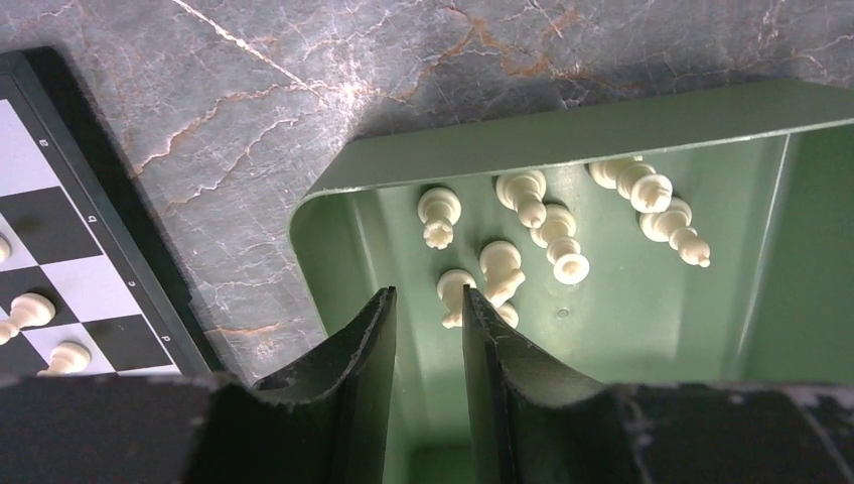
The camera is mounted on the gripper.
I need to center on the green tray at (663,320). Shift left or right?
right

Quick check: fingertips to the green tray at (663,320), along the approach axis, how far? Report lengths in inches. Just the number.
0.9

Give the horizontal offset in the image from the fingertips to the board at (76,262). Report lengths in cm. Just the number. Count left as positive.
15.2

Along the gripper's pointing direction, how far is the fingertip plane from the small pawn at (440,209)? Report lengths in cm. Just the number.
4.0

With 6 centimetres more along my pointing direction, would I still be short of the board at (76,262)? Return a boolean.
False

